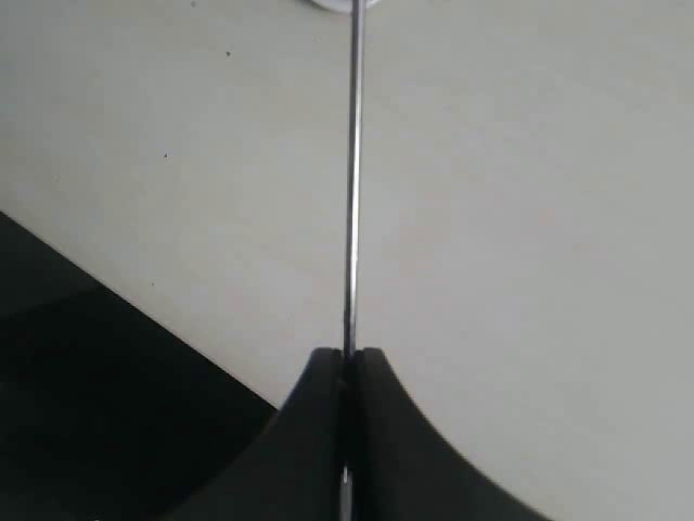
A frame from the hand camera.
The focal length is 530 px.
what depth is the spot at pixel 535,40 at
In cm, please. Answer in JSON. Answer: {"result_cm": 32.4}
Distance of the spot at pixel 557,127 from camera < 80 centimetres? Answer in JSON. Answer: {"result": true}
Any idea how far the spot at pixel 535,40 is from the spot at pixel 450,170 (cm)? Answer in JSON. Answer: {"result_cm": 9.5}
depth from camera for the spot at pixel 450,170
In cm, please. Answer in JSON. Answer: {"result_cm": 31.6}
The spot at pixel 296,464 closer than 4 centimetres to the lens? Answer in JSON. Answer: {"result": false}
